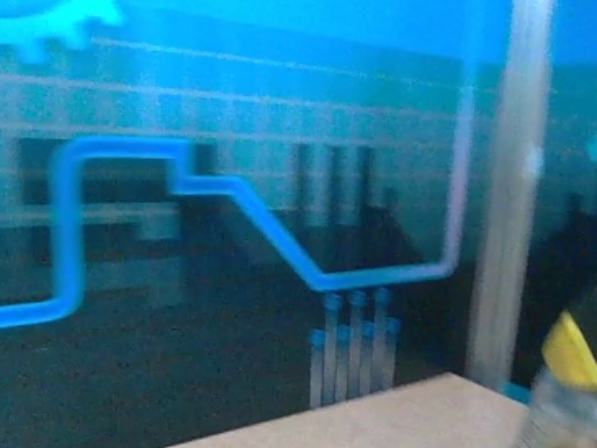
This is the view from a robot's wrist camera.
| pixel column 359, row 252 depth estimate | 0.72 m |
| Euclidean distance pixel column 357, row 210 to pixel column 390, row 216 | 0.05 m |
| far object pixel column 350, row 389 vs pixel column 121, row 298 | pixel column 350, row 389 |
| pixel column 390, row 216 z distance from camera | 0.74 m |
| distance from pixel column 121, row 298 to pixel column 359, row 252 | 0.27 m |
